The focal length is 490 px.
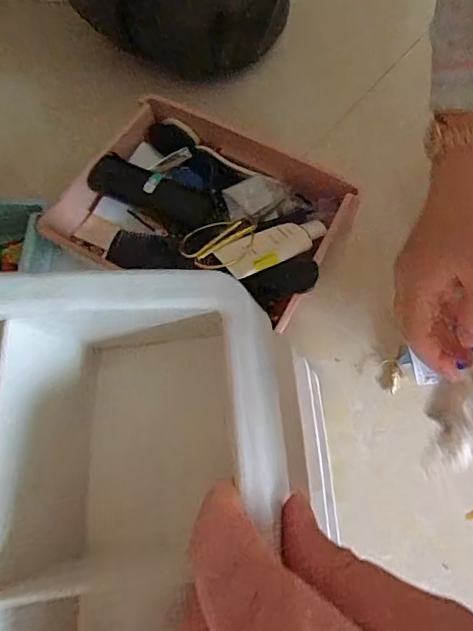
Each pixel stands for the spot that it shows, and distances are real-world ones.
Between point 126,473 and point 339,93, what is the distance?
55.8 cm

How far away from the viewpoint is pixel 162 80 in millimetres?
594

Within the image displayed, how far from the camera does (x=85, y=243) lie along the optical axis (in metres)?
0.51

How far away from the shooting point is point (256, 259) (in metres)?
0.44

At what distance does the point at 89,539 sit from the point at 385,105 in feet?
1.94

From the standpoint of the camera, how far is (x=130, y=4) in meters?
0.50

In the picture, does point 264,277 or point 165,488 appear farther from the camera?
point 264,277

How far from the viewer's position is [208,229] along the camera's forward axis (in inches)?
18.84

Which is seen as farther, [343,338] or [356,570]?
[343,338]

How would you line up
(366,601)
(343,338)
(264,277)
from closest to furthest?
(366,601) < (264,277) < (343,338)

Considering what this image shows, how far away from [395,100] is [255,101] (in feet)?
0.62

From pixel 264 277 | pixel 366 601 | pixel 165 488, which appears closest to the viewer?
pixel 366 601

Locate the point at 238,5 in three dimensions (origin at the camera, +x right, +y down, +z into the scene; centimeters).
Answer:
(-0.1, -36.5, 51.9)

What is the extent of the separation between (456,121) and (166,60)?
40.8cm

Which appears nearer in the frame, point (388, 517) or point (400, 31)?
point (388, 517)

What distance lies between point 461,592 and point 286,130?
49.3cm

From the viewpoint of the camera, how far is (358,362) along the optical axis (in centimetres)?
48.3

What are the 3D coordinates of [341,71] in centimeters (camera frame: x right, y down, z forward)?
(14.4, -33.9, 61.2)

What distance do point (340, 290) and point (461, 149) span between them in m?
0.21

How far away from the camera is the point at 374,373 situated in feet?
1.57

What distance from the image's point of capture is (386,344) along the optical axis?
488 millimetres

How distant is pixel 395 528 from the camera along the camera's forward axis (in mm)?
444

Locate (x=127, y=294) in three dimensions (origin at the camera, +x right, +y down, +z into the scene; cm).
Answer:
(-3.4, -0.8, 16.2)
